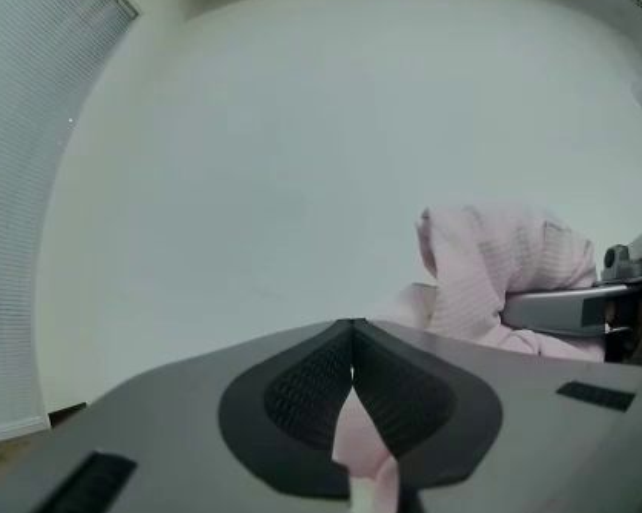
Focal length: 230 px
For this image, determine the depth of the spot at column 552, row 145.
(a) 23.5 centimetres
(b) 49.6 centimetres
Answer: b
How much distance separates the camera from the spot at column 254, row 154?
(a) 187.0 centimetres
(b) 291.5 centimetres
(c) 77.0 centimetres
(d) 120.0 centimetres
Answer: c
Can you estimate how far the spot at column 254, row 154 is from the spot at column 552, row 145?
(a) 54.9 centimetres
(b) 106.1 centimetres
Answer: b
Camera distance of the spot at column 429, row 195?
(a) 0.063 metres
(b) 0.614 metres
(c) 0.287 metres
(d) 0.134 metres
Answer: b
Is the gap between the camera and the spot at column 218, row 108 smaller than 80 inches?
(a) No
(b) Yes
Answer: b
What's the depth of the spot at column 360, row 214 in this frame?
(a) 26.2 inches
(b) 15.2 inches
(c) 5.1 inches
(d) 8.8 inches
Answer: a
